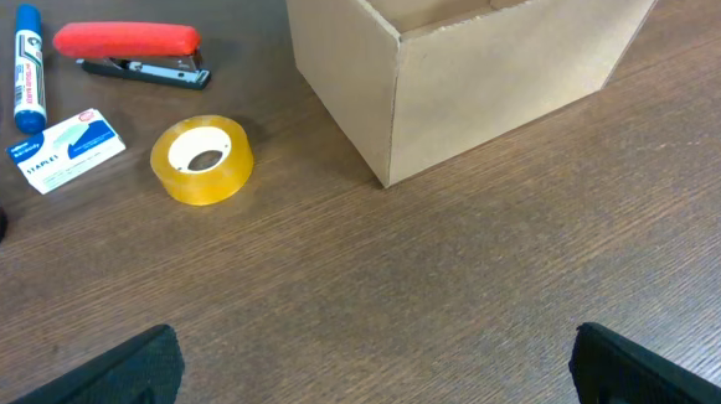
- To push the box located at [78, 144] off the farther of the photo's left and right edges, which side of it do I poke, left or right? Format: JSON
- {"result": "left"}
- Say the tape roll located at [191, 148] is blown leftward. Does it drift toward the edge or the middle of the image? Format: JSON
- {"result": "the edge"}
